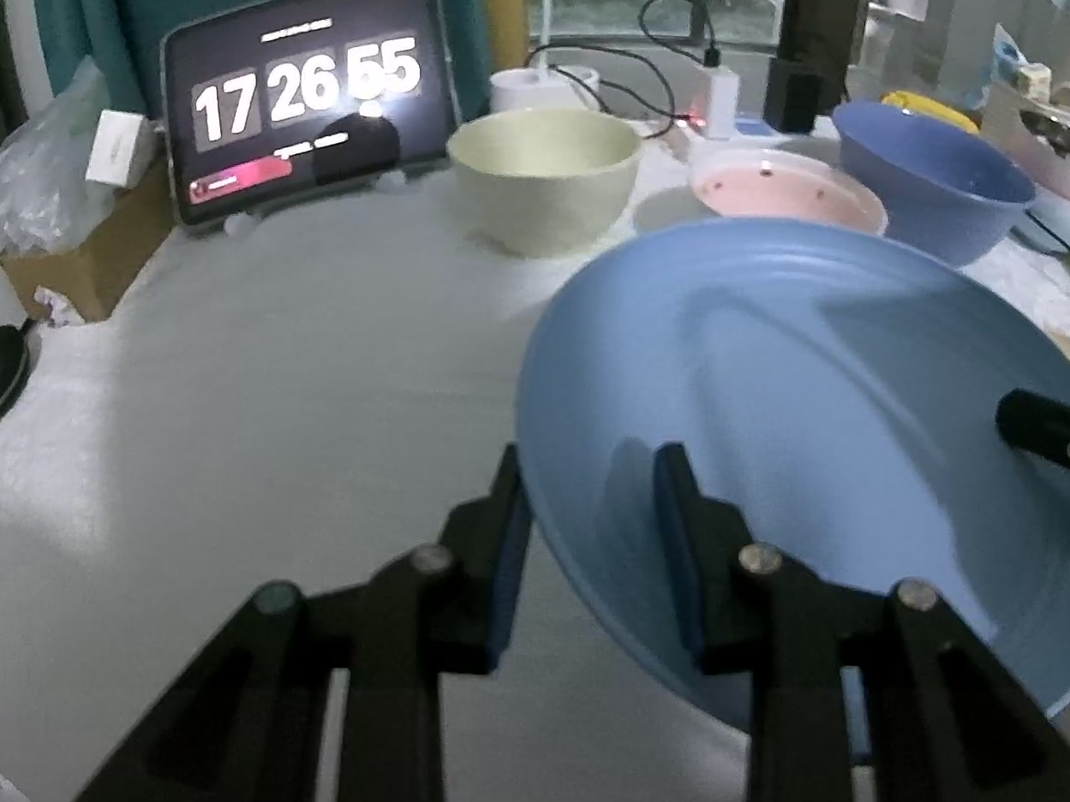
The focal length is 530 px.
- open gripper how much for the cream bowl at pixel (544, 181), in inches?
- Approx. 3.9 inches.
- How far does the cream bowl at pixel (544, 181) lie from the point of view of this shot, in inches?
- Approx. 10.4 inches.
